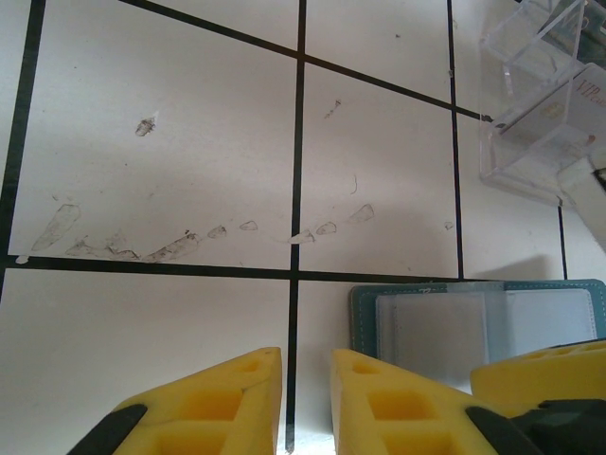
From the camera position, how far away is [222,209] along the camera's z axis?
5.76 inches

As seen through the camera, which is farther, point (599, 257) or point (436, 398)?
point (599, 257)

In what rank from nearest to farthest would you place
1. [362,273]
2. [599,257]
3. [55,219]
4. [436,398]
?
[436,398]
[55,219]
[362,273]
[599,257]

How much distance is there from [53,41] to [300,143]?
97 millimetres

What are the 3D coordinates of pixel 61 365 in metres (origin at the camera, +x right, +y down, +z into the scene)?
(-0.075, 0.042, 0.116)

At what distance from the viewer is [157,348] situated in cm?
12.9

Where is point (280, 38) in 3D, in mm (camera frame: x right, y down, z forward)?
(-9, -87, 169)

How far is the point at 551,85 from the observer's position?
7.63 inches

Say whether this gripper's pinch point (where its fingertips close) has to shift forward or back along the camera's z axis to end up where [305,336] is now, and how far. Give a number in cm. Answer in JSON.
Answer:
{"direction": "forward", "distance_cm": 6.2}

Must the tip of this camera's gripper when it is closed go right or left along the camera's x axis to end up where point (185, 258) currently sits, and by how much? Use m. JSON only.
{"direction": "left", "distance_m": 0.044}

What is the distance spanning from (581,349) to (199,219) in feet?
0.507

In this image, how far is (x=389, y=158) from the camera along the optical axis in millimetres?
189

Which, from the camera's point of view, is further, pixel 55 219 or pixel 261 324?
pixel 261 324

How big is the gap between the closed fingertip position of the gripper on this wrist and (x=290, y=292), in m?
0.062

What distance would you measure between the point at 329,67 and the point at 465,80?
0.320ft

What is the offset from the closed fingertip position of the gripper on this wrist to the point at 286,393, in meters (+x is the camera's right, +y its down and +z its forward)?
(-0.007, 0.031, 0.055)

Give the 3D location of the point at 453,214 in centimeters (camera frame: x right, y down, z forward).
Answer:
(8.3, -0.8, 20.5)

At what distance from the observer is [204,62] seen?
15.1 centimetres

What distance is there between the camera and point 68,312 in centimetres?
11.9

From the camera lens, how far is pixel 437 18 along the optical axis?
0.221m

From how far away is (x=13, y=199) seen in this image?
0.116 metres

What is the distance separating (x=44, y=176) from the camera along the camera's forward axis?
120 millimetres

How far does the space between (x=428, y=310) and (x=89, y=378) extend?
0.465ft

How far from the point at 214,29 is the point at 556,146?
198mm

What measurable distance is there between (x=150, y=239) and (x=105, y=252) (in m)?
0.015

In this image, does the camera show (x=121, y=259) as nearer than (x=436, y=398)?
No

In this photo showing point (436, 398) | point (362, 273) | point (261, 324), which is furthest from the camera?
point (362, 273)
